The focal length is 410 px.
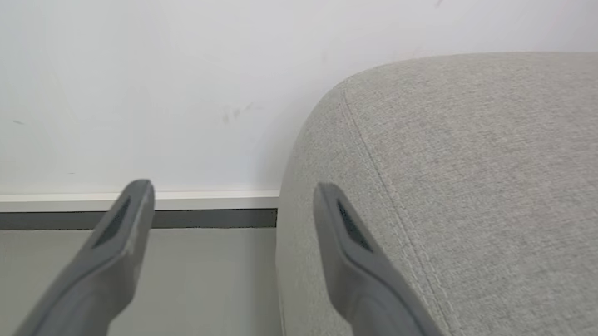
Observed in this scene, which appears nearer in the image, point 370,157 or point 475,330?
point 475,330

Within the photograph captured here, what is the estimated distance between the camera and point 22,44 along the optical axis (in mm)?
415

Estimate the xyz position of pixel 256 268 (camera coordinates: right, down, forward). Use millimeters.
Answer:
(-62, 144, 578)

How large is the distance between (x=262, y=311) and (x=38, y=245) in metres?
0.350

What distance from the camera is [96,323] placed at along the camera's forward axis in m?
0.069

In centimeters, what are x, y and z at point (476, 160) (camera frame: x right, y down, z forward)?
(9.2, -0.4, 22.8)

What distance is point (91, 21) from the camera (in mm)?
414

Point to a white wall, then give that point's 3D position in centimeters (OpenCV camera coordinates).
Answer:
(39, 2), at (-27.7, -17.8, 39.3)

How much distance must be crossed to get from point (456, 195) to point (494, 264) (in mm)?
42

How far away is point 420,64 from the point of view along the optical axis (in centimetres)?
33.4

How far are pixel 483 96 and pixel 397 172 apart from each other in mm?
83

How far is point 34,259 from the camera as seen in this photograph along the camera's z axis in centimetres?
53.6

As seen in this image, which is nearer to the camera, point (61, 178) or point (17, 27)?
point (17, 27)

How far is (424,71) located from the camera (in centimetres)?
31.7

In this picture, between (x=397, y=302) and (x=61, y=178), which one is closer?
(x=397, y=302)

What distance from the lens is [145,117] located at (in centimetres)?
49.4

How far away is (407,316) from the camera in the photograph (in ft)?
0.235

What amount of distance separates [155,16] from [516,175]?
0.376m
